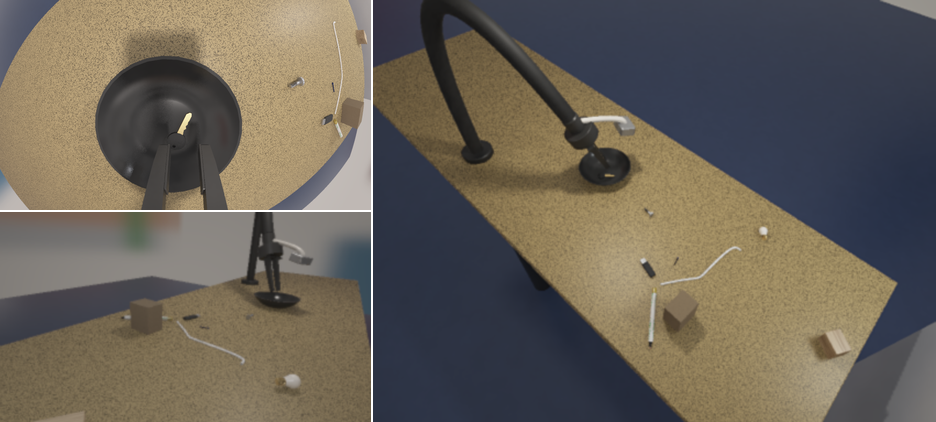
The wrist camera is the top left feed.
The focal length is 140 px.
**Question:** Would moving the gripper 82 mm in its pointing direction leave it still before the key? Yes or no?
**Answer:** no

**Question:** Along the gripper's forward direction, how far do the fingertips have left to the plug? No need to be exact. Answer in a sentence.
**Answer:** Ignoring sideways offset, the plug is ahead of the fingertips along the gripper's axis by 60 mm.

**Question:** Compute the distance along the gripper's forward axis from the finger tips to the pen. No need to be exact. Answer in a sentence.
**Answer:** Along where the gripper points, the separation between its tips and the pen is 54 mm.

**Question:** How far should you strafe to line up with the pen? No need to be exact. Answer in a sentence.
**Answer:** The lateral move that lines the hand up with the pen is 412 mm to the right.

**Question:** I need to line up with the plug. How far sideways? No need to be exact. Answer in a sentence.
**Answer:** Lining my fingers up with the plug takes a sideways move of 311 mm to the right.

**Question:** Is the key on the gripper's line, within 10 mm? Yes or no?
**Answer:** no

